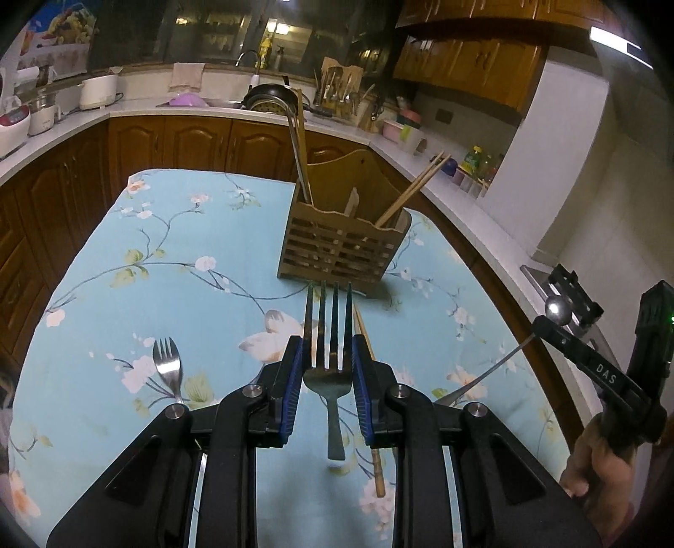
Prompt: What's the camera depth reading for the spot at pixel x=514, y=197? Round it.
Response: about 75 centimeters

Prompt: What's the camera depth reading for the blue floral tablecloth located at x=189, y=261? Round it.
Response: about 32 centimeters

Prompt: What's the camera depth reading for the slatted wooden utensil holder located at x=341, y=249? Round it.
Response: about 32 centimeters

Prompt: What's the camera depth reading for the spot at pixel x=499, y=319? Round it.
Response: about 44 centimeters

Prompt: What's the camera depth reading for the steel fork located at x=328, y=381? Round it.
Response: about 12 centimeters

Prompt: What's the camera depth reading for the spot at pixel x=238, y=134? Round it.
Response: about 108 centimeters

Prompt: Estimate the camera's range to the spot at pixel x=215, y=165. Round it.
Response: about 116 centimeters

